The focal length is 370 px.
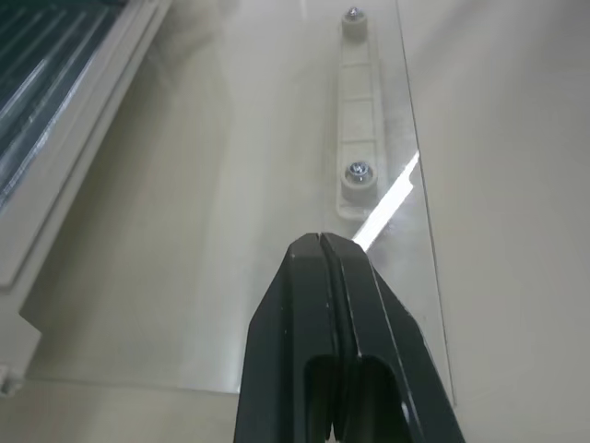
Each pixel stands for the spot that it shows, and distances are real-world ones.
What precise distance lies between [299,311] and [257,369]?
0.01m

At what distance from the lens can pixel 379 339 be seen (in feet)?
0.20

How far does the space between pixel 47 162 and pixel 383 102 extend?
6.58 inches

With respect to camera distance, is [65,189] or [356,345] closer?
[356,345]

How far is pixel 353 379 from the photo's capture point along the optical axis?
0.191 feet

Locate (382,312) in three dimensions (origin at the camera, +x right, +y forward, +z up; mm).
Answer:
(16, 65, -16)

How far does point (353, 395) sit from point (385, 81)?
0.652 ft

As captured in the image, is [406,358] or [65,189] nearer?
[406,358]

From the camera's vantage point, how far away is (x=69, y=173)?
5.92 inches

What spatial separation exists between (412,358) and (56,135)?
0.16 meters

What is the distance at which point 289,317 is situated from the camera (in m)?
0.06

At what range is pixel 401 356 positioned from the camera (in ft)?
0.19

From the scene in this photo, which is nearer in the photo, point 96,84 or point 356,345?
point 356,345

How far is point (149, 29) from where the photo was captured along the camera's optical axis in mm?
215

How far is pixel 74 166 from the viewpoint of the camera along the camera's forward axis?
154mm

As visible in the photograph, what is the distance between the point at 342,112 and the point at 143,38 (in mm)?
123

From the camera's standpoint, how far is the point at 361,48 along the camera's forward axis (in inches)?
9.25

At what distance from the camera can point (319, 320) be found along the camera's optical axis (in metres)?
0.06

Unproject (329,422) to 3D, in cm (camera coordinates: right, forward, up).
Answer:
(0.6, 6.3, -3.5)

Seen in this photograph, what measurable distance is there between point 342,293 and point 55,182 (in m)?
0.13

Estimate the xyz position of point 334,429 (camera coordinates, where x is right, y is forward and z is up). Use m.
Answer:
(0.007, 0.064, -0.037)
